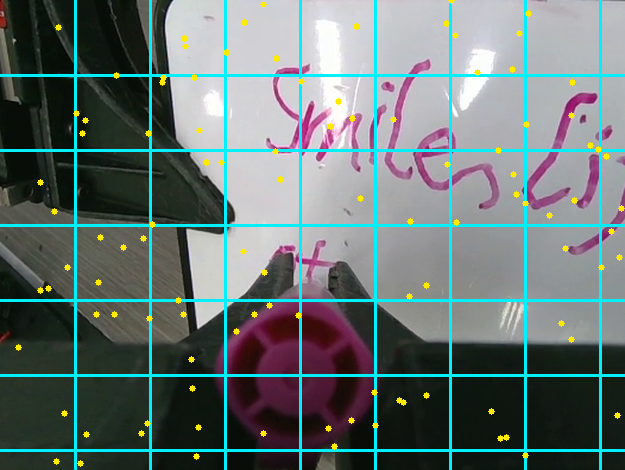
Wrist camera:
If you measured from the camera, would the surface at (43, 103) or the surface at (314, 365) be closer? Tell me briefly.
I'd say the surface at (314, 365).

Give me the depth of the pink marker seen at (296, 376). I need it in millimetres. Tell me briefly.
Approximately 52 mm.

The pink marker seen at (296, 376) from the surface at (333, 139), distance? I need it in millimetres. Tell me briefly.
Around 129 mm, point to point.

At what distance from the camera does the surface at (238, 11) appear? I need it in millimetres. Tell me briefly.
Roughly 168 mm.

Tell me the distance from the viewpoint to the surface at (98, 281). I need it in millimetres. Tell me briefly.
Its depth is about 373 mm.

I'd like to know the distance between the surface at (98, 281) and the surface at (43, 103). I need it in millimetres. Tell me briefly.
approx 209 mm

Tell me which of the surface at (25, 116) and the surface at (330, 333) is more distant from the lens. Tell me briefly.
I think the surface at (25, 116).

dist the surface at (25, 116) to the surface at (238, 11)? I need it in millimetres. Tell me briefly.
roughly 108 mm

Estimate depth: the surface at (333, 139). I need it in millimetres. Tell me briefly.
Around 170 mm.

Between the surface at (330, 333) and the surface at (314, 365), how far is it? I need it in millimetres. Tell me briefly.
It's about 4 mm.

